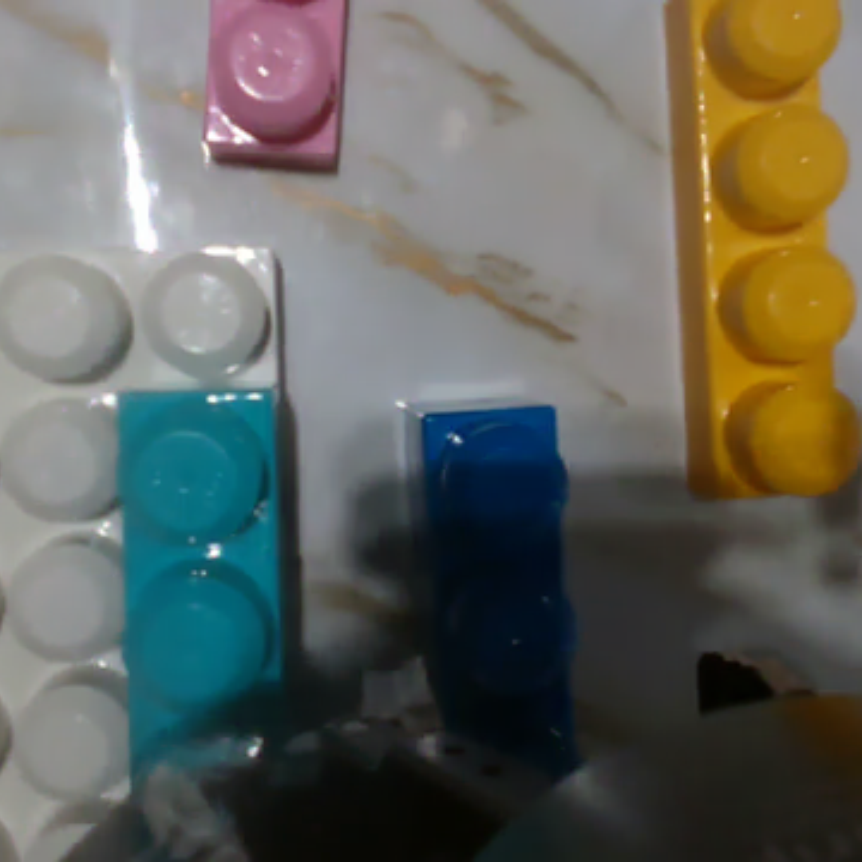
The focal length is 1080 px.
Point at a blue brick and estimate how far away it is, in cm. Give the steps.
Position in the image: (197, 434)
Edge pixels: (197, 394), (207, 738)
Size in pixels = sqrt((207 - 197)**2 + (738 - 394)**2) = 344 px
Real size ~ 7.1 cm
Depth = focal length * real size / size in pixels = 1080 * 7.1 / 344 = 22.3 cm
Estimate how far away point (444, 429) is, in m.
0.245
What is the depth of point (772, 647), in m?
0.294
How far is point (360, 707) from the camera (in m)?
0.285
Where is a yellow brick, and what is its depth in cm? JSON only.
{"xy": [760, 152], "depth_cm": 24.9}
